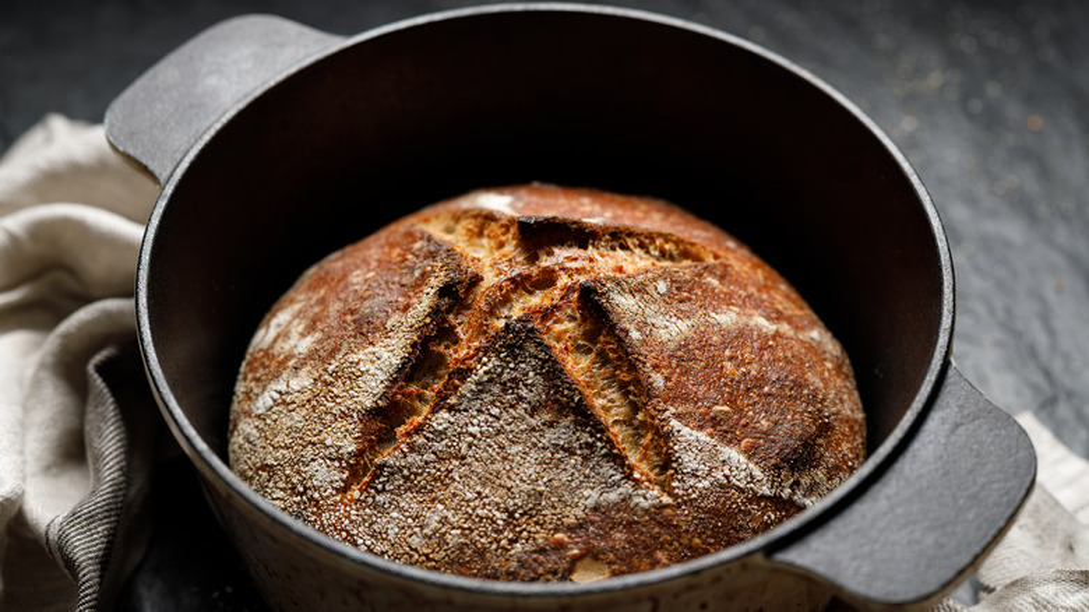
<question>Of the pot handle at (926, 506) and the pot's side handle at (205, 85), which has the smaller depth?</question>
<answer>the pot handle</answer>
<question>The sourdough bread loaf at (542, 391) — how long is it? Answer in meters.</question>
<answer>0.196 meters</answer>
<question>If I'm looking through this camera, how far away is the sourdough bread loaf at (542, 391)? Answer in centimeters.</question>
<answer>48.7 centimeters</answer>
